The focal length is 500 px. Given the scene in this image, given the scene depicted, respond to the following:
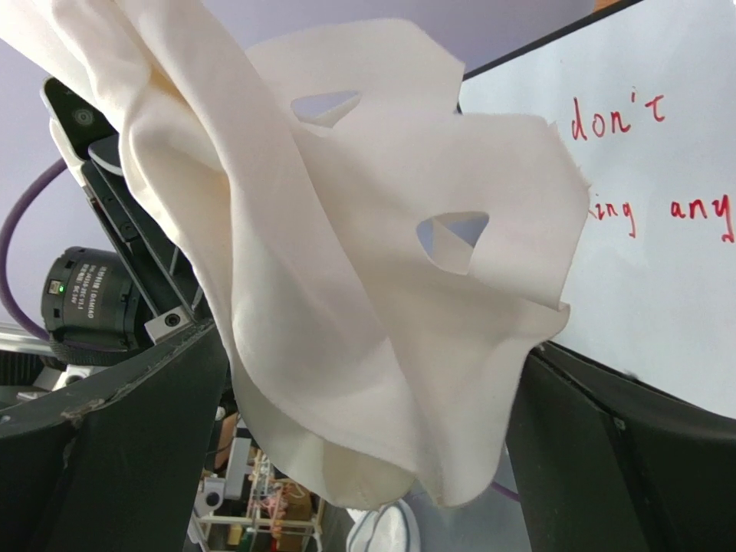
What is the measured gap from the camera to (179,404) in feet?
0.374

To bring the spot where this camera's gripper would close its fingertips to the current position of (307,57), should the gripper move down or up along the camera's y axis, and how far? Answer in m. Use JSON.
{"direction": "up", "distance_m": 0.078}

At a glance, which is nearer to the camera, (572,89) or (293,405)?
(293,405)

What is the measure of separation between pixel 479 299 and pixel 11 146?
70.0cm

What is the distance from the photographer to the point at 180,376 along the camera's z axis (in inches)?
4.50

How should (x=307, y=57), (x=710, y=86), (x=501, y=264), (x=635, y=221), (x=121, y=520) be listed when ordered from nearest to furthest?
(x=121, y=520) < (x=501, y=264) < (x=307, y=57) < (x=710, y=86) < (x=635, y=221)

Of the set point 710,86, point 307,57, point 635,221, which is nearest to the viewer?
point 307,57

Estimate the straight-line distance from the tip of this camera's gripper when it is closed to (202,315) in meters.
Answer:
0.073

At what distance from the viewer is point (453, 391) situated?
11.3cm

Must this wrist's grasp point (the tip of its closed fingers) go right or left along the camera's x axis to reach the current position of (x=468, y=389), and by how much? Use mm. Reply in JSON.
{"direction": "right", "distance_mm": 27}

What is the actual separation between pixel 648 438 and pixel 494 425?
1.73 inches

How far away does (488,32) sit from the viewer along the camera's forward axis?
2.126ft

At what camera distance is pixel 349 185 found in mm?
115

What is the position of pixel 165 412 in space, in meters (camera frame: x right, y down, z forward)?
(-0.044, 0.029, 0.105)

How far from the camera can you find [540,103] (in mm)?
399

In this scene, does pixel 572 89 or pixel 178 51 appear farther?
pixel 572 89

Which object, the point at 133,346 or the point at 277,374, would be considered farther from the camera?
the point at 133,346

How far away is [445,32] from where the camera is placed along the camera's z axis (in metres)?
0.643

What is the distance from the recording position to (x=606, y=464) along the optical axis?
0.260ft

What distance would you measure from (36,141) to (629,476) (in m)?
0.727

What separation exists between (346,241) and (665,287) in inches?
12.98

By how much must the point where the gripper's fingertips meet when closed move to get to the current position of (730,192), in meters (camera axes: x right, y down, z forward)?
(0.210, -0.064, 0.134)

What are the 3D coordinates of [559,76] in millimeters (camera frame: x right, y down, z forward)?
(141, -148, 366)

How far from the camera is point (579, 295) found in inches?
18.07

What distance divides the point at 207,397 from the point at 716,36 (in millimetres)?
297

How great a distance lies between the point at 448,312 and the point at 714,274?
0.286m

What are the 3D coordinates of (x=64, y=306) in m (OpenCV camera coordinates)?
(-0.164, 0.016, 0.260)
